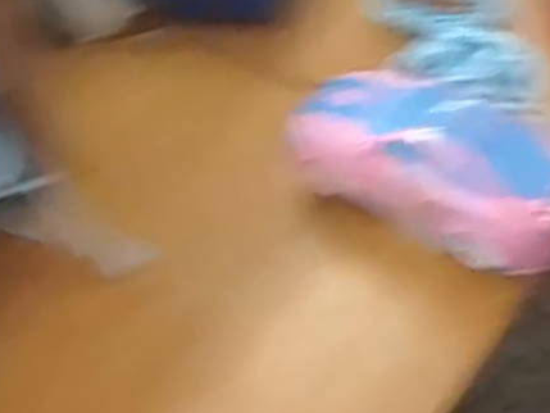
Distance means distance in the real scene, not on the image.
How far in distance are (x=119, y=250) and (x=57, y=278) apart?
0.129ft

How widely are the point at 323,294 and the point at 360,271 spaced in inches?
1.13

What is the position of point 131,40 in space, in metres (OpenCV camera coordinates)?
(-0.113, -0.137, 0.765)

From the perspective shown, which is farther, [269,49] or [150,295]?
[269,49]

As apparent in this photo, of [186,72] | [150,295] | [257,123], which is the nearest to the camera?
[150,295]

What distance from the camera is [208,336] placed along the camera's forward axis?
0.563 m

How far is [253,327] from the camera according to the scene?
0.568 meters

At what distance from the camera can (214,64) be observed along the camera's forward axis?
0.722 m

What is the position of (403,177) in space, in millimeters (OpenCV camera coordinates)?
(76, -17, 524)

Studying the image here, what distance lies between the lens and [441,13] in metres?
0.679

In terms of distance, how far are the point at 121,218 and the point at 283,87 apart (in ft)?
0.521

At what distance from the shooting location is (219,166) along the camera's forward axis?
628mm

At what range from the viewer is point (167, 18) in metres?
0.769

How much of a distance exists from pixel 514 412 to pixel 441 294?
2.369 feet

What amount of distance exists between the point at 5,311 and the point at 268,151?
189 mm

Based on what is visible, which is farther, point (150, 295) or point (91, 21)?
point (91, 21)

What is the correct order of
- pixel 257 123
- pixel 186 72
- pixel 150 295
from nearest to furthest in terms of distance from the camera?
pixel 150 295
pixel 257 123
pixel 186 72

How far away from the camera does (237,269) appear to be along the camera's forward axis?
585mm

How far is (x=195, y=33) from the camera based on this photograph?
30.16 inches

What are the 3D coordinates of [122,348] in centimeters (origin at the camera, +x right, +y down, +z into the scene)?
(-8.5, 8.2, 55.6)

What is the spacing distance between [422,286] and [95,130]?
0.839 feet

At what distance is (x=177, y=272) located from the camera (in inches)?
22.97
